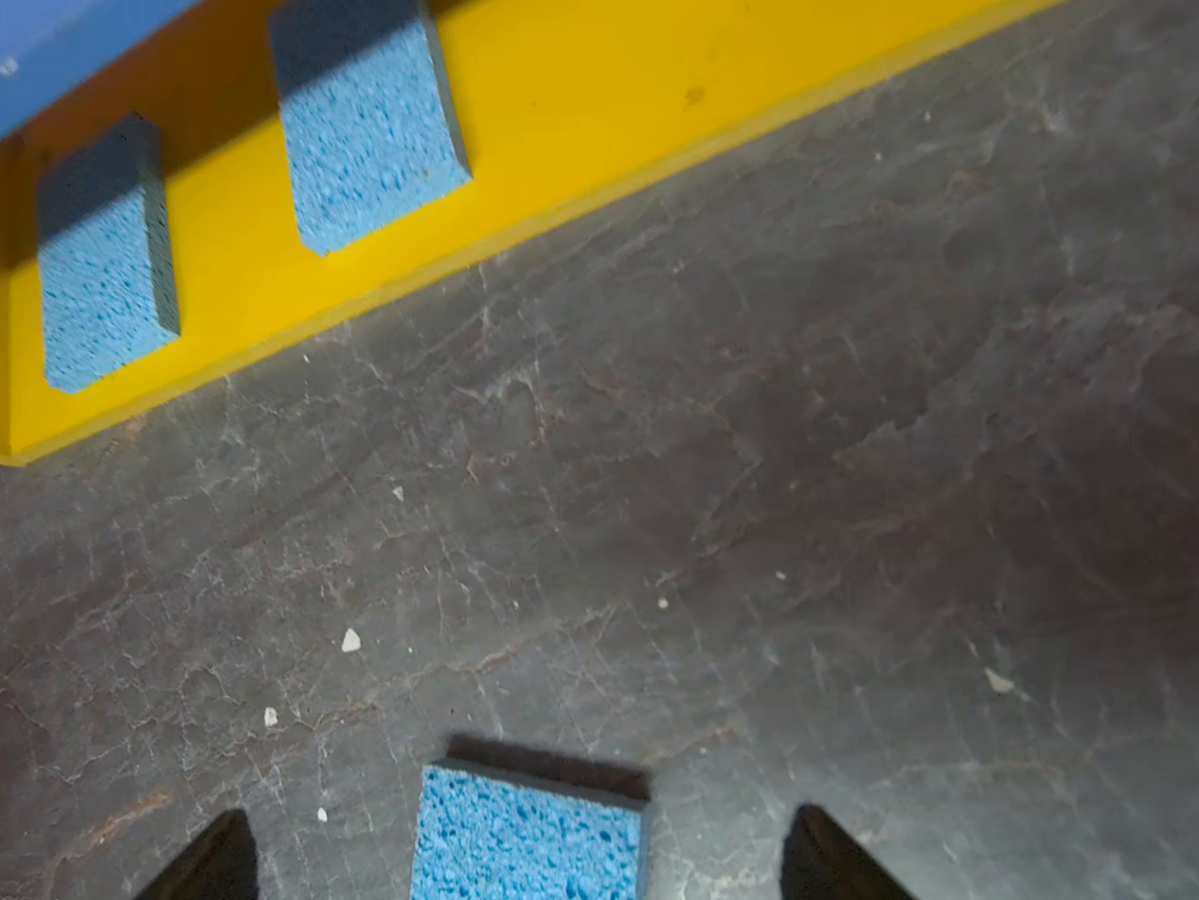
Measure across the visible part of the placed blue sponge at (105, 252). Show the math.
Actual size ≈ 12.1 cm
Edge pixels: (98, 140), (113, 371)
Size in the image = √((113 - 98)² + (371 - 140)²) = 231 px
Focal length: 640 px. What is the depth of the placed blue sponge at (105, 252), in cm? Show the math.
Distance = focal length · actual size / size in the image = 640 · 12.1 / 231 = 33.5 cm
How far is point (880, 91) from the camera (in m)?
0.22
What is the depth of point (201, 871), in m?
0.08
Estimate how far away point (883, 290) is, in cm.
20.8
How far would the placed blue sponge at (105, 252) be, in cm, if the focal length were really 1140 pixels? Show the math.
Distance = focal length · actual size / size in the image = 1140 · 12.1 / 231 = 59.7 cm
